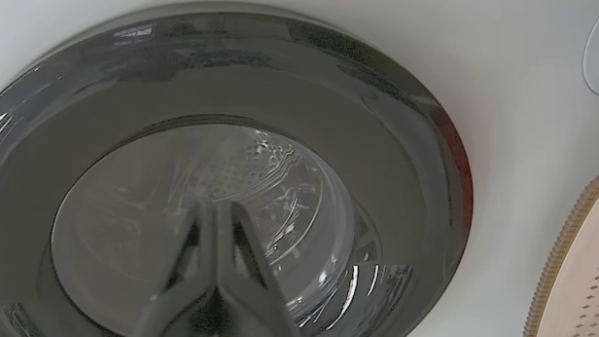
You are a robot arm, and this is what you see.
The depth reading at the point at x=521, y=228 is 57 cm.
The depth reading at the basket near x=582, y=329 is 54 cm.
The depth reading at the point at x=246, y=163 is 48 cm.
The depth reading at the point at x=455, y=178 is 45 cm.
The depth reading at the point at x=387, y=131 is 41 cm.
